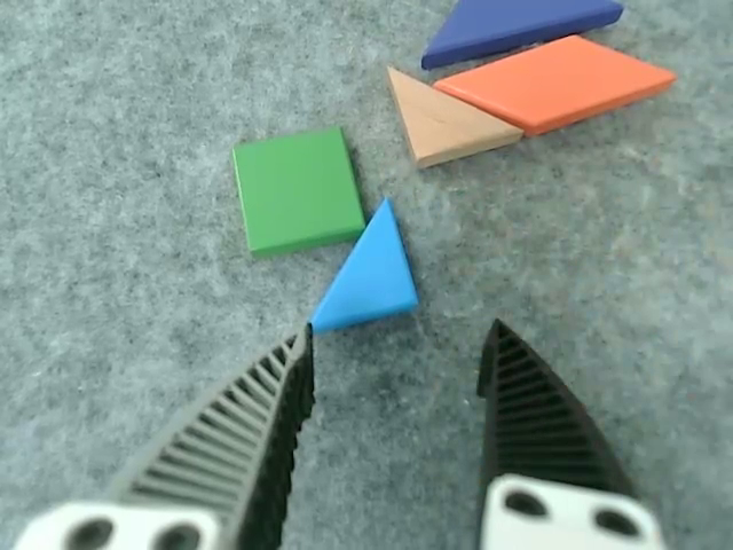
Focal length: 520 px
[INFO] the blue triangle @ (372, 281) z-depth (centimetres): 13.2
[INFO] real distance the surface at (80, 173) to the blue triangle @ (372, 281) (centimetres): 8.9
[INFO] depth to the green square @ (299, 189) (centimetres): 14.1
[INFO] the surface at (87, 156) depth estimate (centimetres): 14.9
